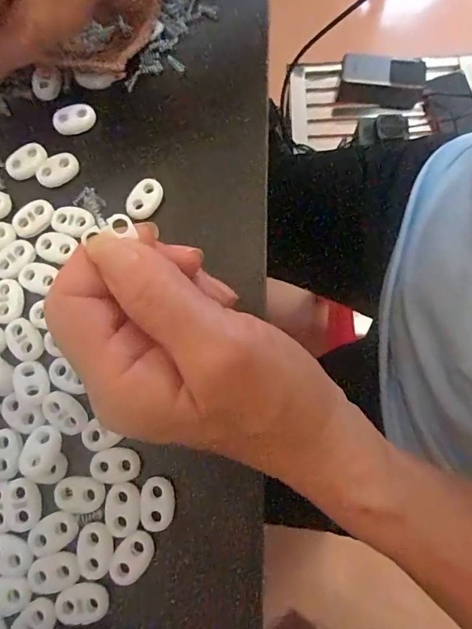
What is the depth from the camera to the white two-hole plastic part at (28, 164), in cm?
23.0
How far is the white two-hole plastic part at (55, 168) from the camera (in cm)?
23.1
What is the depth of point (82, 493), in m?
0.191
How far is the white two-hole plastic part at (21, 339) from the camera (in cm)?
21.0
